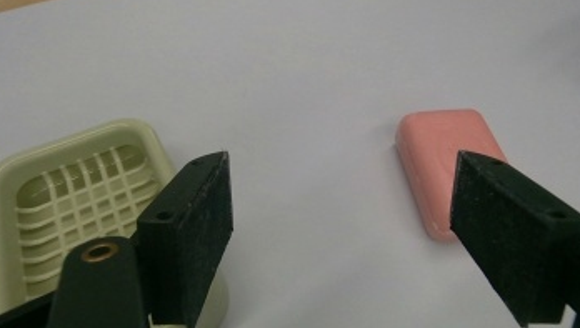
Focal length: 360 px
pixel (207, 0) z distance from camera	33 centimeters
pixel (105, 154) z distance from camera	21 centimeters
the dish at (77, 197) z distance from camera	20 centimeters
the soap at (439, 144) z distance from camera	20 centimeters
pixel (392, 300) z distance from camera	18 centimeters
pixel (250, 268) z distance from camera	19 centimeters
